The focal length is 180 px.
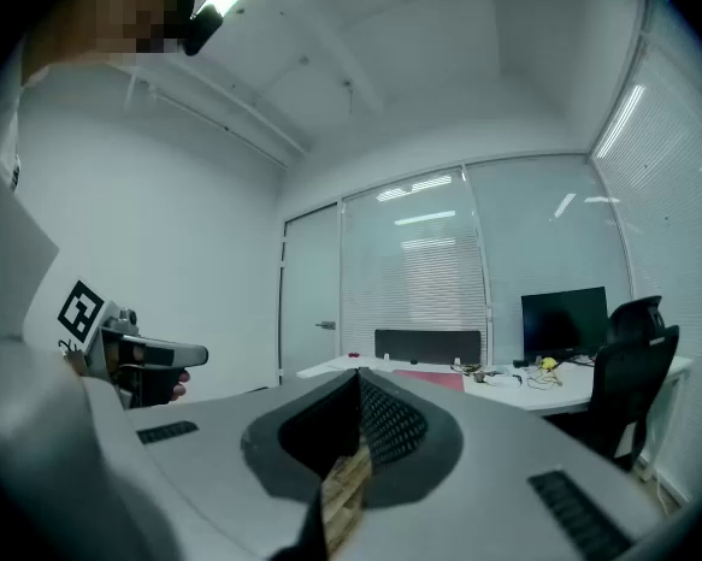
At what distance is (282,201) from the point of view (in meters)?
2.351

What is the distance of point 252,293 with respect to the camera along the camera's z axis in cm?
200.0

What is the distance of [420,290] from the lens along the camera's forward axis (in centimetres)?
131.4

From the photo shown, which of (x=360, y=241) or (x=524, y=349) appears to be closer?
(x=524, y=349)

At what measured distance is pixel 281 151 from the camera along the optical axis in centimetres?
218.5

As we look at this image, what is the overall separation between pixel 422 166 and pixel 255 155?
2.168 m

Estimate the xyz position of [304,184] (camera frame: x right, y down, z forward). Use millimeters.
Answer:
(-619, -1237, 2165)

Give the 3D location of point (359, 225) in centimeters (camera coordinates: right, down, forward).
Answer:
(7.7, -52.1, 168.0)

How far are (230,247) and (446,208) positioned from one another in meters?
2.163

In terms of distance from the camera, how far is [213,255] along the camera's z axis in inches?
64.53

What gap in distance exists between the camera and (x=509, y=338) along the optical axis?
3.066ft

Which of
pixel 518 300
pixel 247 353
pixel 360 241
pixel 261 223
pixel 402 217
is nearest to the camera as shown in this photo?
pixel 518 300

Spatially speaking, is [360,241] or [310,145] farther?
[310,145]

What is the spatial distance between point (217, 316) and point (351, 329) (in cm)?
136.5

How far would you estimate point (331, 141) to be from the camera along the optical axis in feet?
6.669

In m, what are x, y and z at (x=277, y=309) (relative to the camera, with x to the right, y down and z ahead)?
(-0.888, 0.357, 2.116)

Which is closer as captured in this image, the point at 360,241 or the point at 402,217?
the point at 402,217

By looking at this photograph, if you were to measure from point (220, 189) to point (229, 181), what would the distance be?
0.548ft

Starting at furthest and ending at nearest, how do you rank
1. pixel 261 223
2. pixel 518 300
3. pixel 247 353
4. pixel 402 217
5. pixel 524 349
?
pixel 261 223
pixel 247 353
pixel 402 217
pixel 518 300
pixel 524 349

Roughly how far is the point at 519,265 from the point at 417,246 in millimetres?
767

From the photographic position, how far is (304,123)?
1.862 m

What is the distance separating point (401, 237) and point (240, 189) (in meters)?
1.977

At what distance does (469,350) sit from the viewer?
1.040m
